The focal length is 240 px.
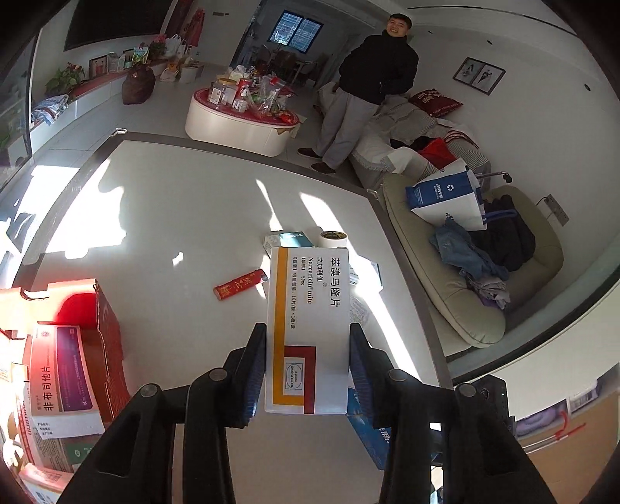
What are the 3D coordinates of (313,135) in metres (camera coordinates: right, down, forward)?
(0.077, -1.408, 2.268)

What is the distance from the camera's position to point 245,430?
202 millimetres

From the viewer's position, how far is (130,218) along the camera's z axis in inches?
10.92

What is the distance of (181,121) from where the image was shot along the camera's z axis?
4.862 feet

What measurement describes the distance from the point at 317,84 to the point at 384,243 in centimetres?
578.4

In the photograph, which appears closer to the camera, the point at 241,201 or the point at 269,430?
the point at 269,430

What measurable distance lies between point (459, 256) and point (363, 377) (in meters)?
0.858

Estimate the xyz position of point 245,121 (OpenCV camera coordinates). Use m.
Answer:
(-0.335, -0.803, 1.108)

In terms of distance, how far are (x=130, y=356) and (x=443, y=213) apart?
1.093 m

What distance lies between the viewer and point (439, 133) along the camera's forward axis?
168.6 centimetres

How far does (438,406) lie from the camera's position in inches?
2.38

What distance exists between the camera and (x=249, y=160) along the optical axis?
1.613 ft

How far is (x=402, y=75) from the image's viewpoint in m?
1.099

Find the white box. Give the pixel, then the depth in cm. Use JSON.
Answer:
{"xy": [308, 329], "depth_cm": 11.4}

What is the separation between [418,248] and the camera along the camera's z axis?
0.874 meters

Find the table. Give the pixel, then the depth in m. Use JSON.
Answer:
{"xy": [186, 217], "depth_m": 0.327}

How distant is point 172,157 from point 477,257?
994mm

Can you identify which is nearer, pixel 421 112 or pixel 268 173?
pixel 268 173

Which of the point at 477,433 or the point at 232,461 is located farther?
the point at 232,461
